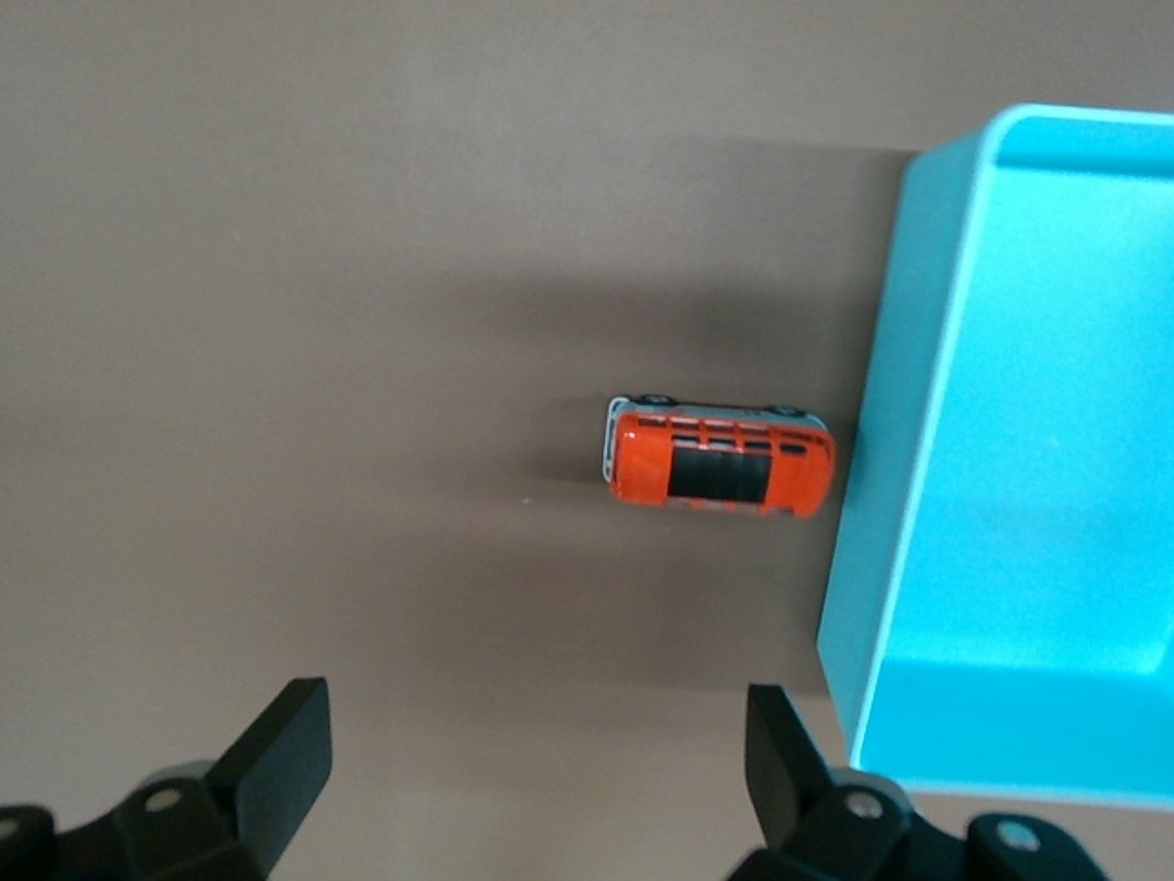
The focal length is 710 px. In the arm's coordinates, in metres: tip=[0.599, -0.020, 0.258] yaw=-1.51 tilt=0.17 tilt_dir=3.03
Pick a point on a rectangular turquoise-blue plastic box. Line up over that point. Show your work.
Rectangular turquoise-blue plastic box: at (996, 632)
Going straight down, the gripper lands at: (581, 420)
Error right in the image ≈ 0.261 m
Error up in the image ≈ -0.138 m
Image right, in the arm's axes = (cos(yaw), sin(yaw)) = (cos(-1.51), sin(-1.51)) = (0.061, -0.998)
Image up, in the arm's axes = (-sin(yaw), cos(yaw)) = (0.998, 0.061)
Move = error right * image right + error up * image up = 0.261 * (0.061, -0.998) + (-0.138) * (0.998, 0.061) = (-0.122, -0.269) m
New position = tip + move = (0.599, -0.020) + (-0.122, -0.269) = (0.477, -0.289) m
Distance to move = sqrt((-0.122)^2 + (-0.269)^2) = 0.295 m
Lined up already (within 0.02 m)? 0.295 >= 0.02, so no
